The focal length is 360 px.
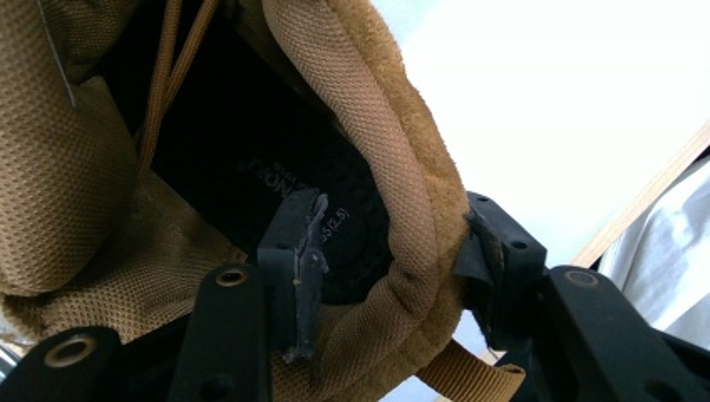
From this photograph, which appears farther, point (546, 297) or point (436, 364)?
point (436, 364)

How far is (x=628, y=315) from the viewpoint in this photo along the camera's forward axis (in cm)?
6.1

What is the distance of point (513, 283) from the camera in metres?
0.07

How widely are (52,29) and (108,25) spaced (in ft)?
0.05

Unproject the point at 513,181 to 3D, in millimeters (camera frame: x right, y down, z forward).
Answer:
(96, -12, 220)

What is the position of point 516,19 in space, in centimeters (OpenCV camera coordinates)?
(9.4, -10.6, 21.0)

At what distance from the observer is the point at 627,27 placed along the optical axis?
0.21 m

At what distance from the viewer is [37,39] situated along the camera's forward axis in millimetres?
60

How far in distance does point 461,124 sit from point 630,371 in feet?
0.59

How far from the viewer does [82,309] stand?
6.3cm

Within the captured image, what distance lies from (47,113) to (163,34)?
0.05 m

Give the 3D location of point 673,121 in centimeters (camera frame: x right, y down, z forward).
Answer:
(19.4, -4.9, 22.0)

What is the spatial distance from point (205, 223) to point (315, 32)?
122 mm

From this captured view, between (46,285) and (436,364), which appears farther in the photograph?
(436,364)

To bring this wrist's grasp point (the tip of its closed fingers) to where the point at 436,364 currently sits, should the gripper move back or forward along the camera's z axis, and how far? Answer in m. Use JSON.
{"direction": "back", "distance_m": 0.020}

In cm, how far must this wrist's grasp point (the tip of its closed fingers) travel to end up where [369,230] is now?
5.3

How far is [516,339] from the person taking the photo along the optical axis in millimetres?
77

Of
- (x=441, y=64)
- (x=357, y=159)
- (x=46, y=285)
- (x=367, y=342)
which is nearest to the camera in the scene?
(x=46, y=285)

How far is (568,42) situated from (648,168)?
0.09m

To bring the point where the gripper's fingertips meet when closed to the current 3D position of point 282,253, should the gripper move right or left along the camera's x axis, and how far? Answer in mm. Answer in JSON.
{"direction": "left", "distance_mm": 24}

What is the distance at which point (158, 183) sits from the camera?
162 mm

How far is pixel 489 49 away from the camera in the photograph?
0.692ft

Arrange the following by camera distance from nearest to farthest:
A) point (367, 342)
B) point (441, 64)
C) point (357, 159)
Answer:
point (367, 342) → point (357, 159) → point (441, 64)

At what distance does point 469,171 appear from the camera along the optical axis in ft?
0.72

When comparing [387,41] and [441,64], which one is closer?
[387,41]

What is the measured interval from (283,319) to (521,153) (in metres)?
0.19

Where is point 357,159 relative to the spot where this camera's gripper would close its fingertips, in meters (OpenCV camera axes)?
(-0.008, -0.026, 0.050)
